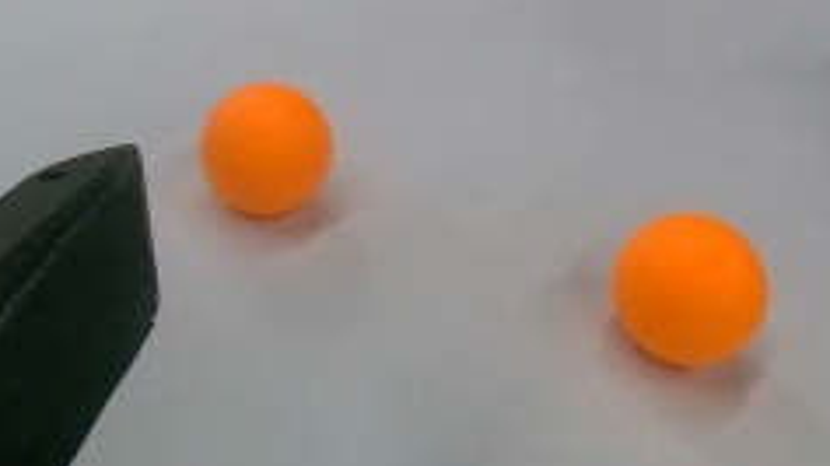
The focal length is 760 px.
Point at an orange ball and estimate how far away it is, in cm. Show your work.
Position in the image: (264, 138)
Edges: (266, 85), (266, 215)
Size in the image = 215 - 85 = 130 px
Real size ≈ 3.8 cm
Distance from the camera = focal length * real size / size in the image = 760 * 3.8 / 130 = 22.2 cm
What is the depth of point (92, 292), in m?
0.072
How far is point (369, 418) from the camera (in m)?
0.182
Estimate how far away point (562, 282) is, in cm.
23.1
